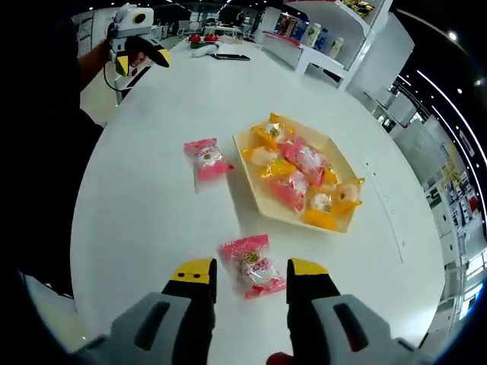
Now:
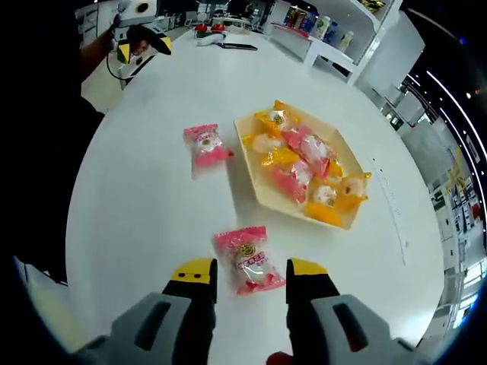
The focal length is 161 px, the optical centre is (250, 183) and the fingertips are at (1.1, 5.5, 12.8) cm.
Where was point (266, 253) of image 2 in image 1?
[269, 260]
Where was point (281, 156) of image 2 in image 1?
[278, 167]
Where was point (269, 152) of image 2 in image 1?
[268, 165]
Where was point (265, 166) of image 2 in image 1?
[264, 178]
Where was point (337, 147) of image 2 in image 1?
[331, 156]
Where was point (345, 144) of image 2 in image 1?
[338, 152]
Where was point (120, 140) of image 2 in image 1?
[121, 154]
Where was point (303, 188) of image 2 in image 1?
[300, 197]
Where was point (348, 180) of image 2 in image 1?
[343, 186]
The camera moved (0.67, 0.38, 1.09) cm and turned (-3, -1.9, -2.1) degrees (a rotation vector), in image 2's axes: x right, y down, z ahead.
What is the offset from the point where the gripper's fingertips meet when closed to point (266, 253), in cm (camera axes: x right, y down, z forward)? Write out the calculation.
Same point in image 1: (269, 260)
Lens distortion: small
With the camera's turn undone = (269, 260) rotated by (3, 1.9, 2.1) degrees = (271, 251)
Shift in x = 271 − 266 = 5 px, too small to triangulate
Estimated depth ≈ 15.6 cm
Right of the camera ≈ 1.6 cm
Down from the camera ≈ 7.4 cm
From the fingertips = (right, down, depth) − fingertips = (1.6, 7.4, 15.6) − (1.1, 5.5, 12.8) = (0.5, 1.9, 2.8) cm
Between the fingers? no
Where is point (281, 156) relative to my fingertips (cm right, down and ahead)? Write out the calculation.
Same point in image 1: (278, 167)
Lens distortion: small
With the camera's turn undone = (278, 167) rotated by (3, 1.9, 2.1) degrees = (284, 159)
Shift in x = 284 − 281 = 3 px, too small to triangulate
Estimated depth ≈ 18.3 cm
Right of the camera = (x − centre x) × depth ÷ focal length = (281 − 250) × 18.3 ÷ 161 = 3.5 cm
Down from the camera = (y − centre y) × depth ÷ focal length = (156 − 183) × 18.3 ÷ 161 = -3.1 cm
From the fingertips = (right, down, depth) − fingertips = (3.5, -3.1, 18.3) − (1.1, 5.5, 12.8) = (2.4, -8.6, 5.5) cm
Between the fingers? no
